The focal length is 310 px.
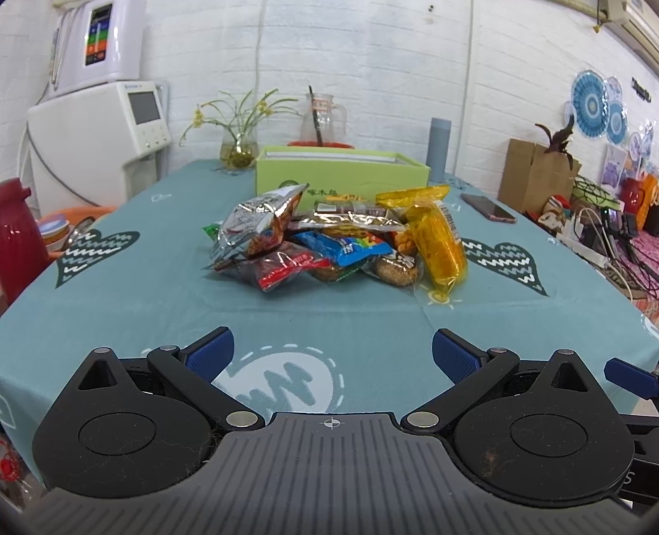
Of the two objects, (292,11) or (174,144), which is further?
(174,144)

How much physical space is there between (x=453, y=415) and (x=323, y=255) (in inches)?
9.81

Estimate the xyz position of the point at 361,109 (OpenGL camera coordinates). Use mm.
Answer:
(78, 460, -875)

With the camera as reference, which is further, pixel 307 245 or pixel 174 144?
pixel 174 144

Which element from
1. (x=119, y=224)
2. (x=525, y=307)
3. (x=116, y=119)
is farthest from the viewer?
(x=116, y=119)

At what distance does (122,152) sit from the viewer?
2.041 ft

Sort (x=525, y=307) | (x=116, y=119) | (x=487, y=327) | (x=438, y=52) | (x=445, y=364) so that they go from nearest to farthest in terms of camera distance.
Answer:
(x=445, y=364), (x=487, y=327), (x=525, y=307), (x=116, y=119), (x=438, y=52)

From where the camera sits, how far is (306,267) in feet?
0.94

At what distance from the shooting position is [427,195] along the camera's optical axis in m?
0.35

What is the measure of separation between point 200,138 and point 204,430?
990 millimetres

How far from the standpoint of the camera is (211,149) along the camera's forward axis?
87.8 centimetres

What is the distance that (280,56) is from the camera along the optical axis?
769 millimetres

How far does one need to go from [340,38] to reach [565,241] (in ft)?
2.97

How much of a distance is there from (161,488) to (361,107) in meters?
0.98

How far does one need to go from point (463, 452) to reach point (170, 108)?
106.2cm

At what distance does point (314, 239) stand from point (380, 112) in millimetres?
725

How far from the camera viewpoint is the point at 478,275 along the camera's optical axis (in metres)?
0.36

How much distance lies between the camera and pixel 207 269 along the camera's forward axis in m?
0.32

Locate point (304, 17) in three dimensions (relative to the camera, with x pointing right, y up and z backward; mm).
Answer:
(-95, 725, -714)

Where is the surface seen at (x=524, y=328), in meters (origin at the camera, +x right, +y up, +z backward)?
(0.198, -0.074, -0.274)

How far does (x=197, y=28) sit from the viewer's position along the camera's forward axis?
681 mm

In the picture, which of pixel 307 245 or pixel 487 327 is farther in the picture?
pixel 307 245

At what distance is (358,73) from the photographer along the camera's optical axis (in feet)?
2.69
